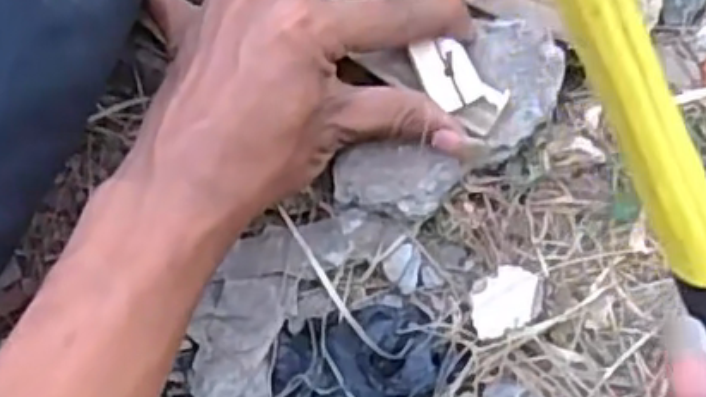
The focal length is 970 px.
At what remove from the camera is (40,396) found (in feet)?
0.961

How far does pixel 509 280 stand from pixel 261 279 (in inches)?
4.15

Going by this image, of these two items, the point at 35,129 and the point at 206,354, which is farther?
the point at 206,354

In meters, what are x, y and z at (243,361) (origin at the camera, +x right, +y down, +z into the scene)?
(-0.048, 0.071, 0.418)

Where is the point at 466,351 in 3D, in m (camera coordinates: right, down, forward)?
(0.046, 0.062, 0.397)

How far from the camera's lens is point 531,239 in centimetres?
40.3

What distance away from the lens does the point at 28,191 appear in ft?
1.172

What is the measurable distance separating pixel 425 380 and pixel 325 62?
5.28 inches

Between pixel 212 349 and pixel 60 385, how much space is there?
0.128 meters

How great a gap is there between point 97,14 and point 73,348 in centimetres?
12.9

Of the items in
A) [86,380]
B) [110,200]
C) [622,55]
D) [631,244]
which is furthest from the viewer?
[631,244]

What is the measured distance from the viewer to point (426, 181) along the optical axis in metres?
0.398

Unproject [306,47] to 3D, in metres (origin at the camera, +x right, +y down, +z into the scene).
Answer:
(-0.017, -0.054, 0.350)

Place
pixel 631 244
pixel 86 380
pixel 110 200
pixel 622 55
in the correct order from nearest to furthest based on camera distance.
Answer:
pixel 622 55
pixel 86 380
pixel 110 200
pixel 631 244

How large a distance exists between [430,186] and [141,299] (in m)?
0.135

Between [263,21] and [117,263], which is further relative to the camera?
[263,21]

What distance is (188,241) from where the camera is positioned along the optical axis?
333 millimetres

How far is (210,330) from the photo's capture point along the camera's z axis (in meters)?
0.421

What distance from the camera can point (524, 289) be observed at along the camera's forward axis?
394 millimetres

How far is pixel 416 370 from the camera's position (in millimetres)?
396

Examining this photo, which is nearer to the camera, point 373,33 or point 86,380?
point 86,380

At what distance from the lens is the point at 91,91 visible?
369 millimetres

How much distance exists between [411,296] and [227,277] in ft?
0.262
